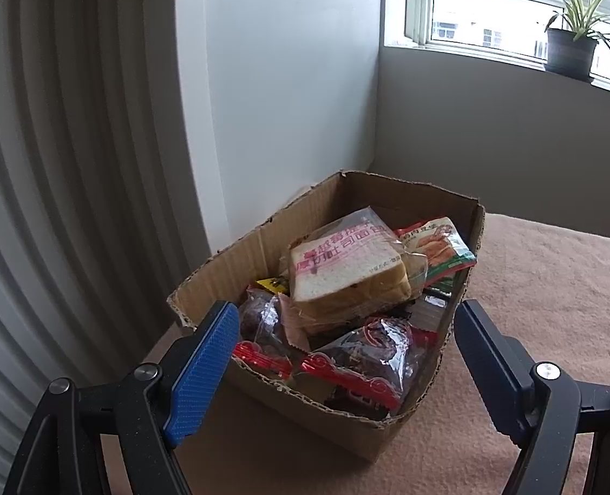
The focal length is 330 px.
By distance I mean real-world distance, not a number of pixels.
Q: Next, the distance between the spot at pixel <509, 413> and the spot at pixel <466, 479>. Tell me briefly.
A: Estimated: 14.4 centimetres.
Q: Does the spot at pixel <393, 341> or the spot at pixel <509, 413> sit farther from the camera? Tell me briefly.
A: It would be the spot at pixel <393, 341>.
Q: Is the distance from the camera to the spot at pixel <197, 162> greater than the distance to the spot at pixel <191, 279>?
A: yes
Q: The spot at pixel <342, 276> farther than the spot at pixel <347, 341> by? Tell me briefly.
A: Something like 4.2 centimetres.
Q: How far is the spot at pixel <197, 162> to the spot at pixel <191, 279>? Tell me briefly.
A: It comes to 10.2 centimetres.
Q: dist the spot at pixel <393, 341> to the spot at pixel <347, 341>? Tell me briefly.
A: Somewhere around 2.6 centimetres.
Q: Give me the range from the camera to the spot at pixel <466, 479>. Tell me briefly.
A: Maybe 15.1 centimetres.
